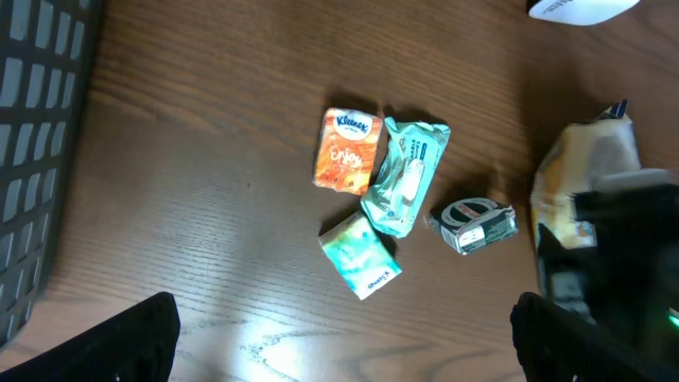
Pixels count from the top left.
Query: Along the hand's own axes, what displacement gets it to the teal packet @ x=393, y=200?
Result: Right by 0.049m, down by 0.079m, forward by 0.221m.
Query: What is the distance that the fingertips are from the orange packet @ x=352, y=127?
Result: ~0.236m.
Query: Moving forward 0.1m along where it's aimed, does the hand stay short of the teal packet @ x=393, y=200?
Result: Yes.
